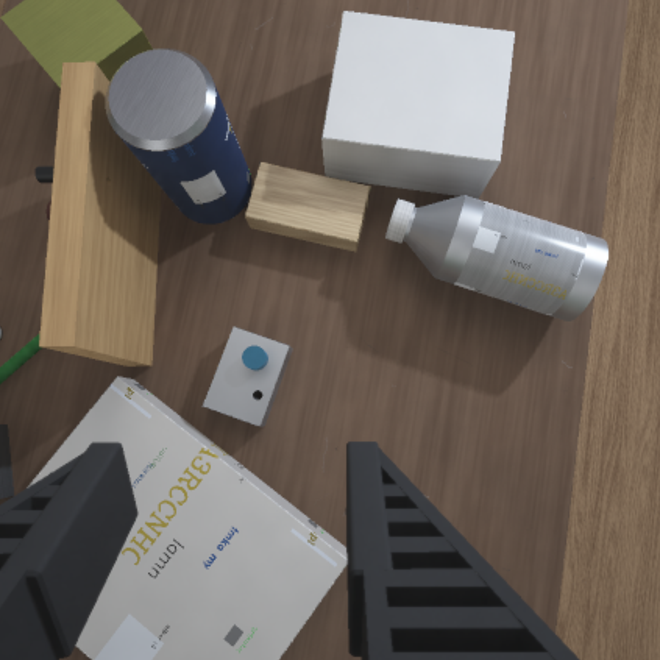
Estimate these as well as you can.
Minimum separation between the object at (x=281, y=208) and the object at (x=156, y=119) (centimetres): 0.6
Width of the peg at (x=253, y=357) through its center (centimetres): 1.7
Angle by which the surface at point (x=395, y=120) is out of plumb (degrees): 90
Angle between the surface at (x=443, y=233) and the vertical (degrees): 53
